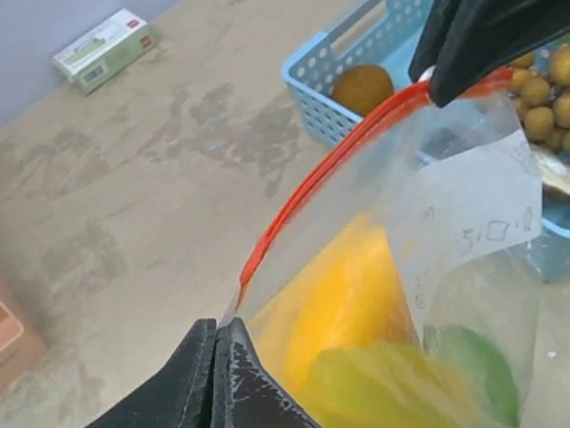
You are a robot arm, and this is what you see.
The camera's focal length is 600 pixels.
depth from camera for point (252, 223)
556 mm

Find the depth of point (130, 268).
552 mm

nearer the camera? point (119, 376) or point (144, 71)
Point (119, 376)

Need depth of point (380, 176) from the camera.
252 mm

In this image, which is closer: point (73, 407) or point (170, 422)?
Point (170, 422)

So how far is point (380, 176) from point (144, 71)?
525 mm

